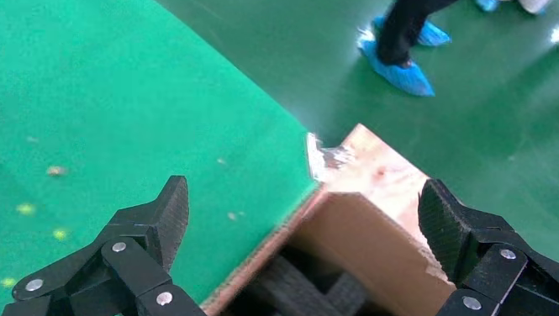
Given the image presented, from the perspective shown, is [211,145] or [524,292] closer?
[524,292]

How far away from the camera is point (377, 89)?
2.104 ft

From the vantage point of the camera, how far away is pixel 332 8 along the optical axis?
69.3cm

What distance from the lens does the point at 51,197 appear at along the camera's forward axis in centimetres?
50.7

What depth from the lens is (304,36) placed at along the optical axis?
0.666 meters

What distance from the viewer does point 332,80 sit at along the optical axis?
0.640 meters

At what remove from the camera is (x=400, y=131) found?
61.7cm

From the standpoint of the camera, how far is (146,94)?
1.910ft

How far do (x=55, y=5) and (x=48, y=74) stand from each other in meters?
0.142

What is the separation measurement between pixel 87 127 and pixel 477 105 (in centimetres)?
64.8

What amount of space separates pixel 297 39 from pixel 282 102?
13.0 centimetres

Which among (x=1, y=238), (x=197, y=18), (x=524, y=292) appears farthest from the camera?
(x=197, y=18)

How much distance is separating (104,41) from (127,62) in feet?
0.191

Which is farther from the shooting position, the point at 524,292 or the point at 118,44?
the point at 118,44

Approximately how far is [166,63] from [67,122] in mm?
175

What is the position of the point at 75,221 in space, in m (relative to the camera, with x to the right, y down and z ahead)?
(-0.277, 0.086, 0.495)

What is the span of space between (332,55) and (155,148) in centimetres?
34.3

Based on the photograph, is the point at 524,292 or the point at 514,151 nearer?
the point at 524,292

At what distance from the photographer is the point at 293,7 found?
686 millimetres

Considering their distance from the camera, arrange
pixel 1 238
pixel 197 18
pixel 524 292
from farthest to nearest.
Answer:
pixel 197 18 → pixel 1 238 → pixel 524 292

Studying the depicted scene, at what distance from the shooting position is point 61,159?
531 millimetres

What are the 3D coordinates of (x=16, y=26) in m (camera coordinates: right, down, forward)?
(-0.437, -0.218, 0.614)

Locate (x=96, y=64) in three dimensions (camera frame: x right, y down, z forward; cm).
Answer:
(-29.5, -15.1, 59.5)
